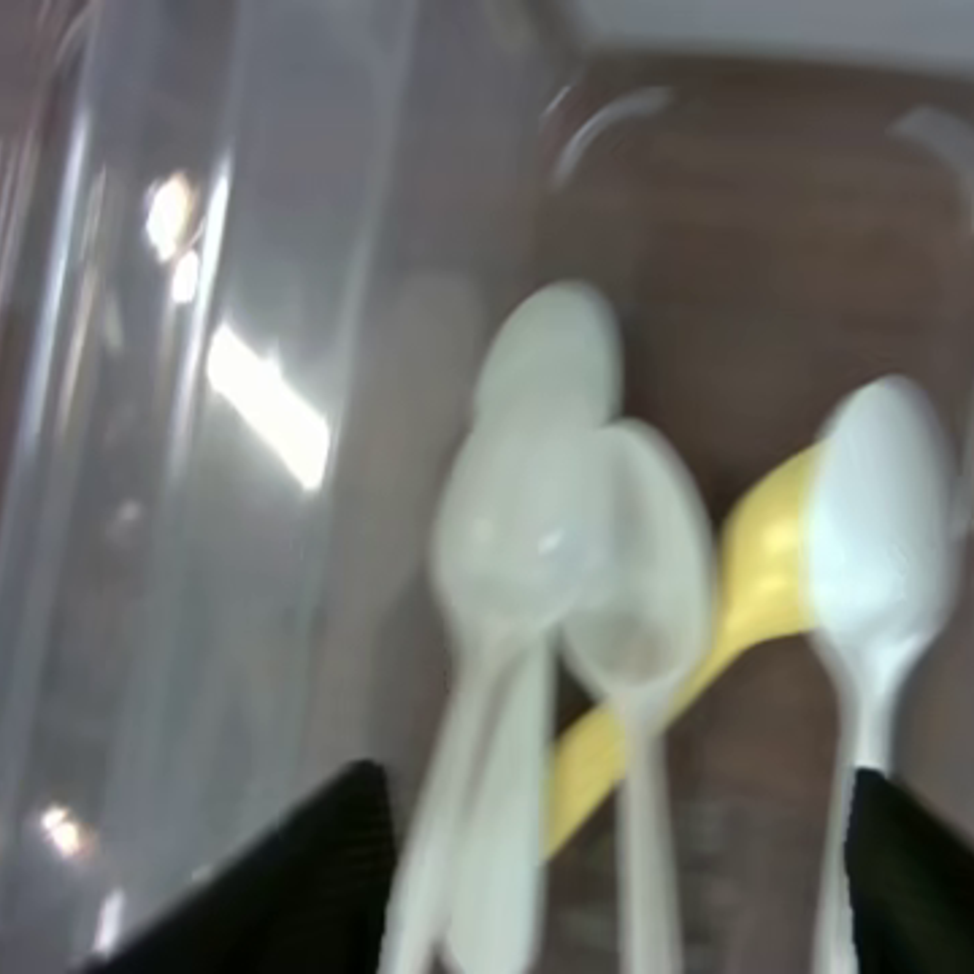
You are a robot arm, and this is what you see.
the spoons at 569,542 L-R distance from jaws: Left: 0.4 inches
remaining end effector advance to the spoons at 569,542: 3.8 inches
